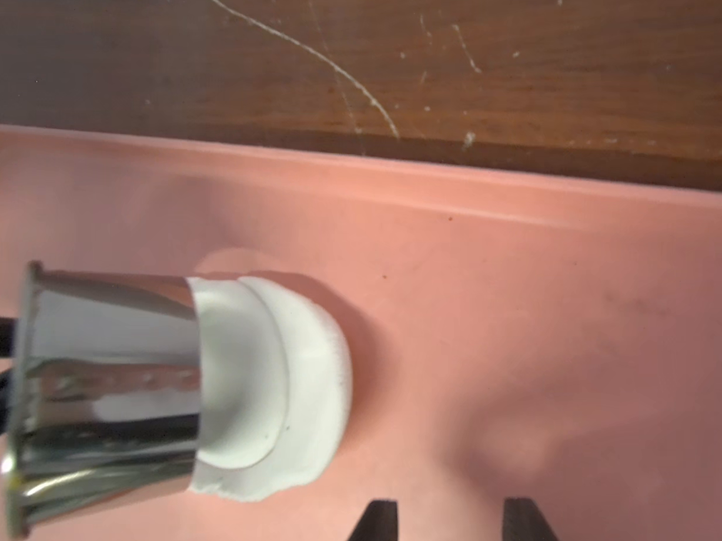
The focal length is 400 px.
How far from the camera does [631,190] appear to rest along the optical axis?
0.09 metres

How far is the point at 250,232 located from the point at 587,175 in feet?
0.38

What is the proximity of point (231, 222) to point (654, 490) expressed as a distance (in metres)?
0.16

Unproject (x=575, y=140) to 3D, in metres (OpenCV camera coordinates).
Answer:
(0.061, -0.034, 0.105)

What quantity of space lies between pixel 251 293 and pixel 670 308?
0.398 ft

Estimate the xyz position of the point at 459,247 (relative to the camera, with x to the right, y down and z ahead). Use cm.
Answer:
(3.0, -0.6, 11.6)

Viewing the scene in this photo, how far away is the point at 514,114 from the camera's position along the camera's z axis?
0.378 ft

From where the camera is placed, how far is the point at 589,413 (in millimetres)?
92

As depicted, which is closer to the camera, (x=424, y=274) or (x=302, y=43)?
(x=424, y=274)

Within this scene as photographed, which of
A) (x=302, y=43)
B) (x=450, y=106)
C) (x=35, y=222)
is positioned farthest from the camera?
(x=35, y=222)

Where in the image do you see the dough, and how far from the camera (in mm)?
(314,380), 122 mm

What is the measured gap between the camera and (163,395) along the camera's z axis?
0.11m

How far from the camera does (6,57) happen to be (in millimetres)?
258

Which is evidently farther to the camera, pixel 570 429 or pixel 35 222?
pixel 35 222

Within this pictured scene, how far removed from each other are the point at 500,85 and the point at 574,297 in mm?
64

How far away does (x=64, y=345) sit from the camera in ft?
0.33

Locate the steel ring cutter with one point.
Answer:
(111, 380)

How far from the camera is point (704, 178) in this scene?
8.8 cm

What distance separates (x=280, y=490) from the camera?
0.14 meters
